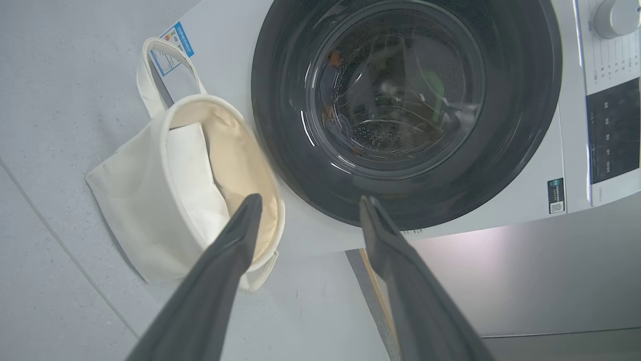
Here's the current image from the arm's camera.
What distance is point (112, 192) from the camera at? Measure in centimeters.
around 33.9 centimeters

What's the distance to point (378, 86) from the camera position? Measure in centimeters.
around 44.3 centimeters

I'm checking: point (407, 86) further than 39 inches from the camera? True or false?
false

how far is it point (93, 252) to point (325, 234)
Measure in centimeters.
around 43.4 centimeters

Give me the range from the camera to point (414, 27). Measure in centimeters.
around 38.6 centimeters

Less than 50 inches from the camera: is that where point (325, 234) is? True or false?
true

